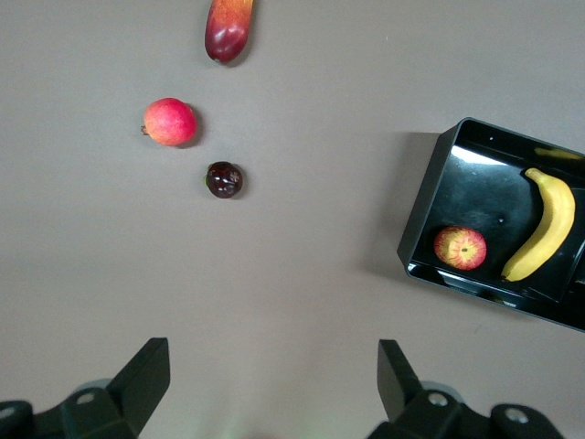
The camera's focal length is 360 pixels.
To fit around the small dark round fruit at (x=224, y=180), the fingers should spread six centimetres.
